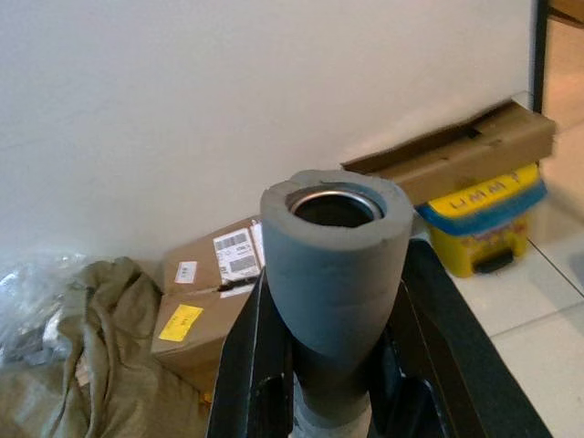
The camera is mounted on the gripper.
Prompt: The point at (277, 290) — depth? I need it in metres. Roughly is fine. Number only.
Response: 0.06

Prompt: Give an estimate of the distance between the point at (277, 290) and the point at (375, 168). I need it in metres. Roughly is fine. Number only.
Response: 0.78

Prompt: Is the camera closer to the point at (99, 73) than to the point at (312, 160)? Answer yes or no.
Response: yes

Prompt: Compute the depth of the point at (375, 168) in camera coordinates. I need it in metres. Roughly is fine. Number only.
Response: 0.82

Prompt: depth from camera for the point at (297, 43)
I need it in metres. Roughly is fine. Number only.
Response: 0.68

